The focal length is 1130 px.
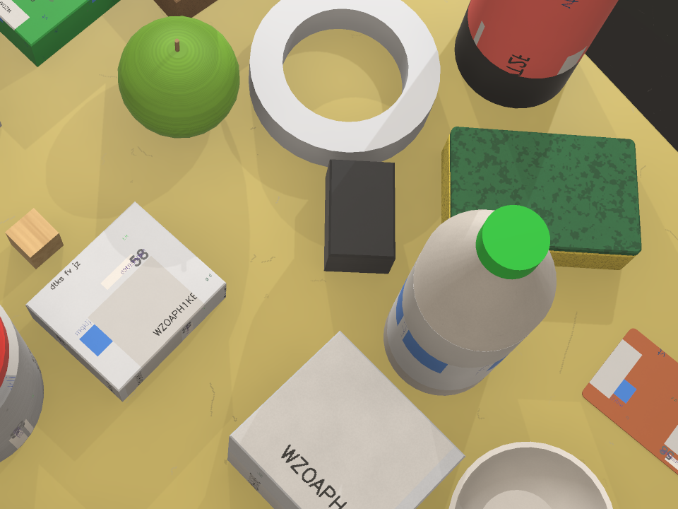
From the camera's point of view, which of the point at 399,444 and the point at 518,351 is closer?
the point at 399,444

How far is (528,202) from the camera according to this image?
2.122 feet

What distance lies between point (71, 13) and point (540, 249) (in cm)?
33.3

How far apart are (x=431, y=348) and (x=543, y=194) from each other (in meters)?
0.14

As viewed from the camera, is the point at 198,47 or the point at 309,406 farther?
the point at 198,47

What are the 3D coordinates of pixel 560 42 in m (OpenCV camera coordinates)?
(0.123, -0.118, 0.626)

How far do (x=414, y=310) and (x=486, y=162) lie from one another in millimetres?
136

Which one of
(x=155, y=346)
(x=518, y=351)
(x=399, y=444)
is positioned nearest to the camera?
(x=399, y=444)

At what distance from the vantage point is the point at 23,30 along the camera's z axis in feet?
2.15

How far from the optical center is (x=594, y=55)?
1.32m

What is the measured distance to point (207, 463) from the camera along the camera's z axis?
0.61 m

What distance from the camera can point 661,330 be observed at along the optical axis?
666 millimetres

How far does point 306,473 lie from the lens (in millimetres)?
539

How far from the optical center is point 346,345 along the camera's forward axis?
0.56 metres

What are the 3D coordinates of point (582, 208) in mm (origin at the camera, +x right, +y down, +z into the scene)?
(140, -27, 649)

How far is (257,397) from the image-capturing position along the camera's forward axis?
628 mm

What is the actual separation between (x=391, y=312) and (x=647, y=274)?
0.17m

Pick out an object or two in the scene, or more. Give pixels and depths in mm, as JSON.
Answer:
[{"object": "sponge", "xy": [552, 186], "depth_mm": 652}, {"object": "block", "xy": [34, 238], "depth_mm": 623}]
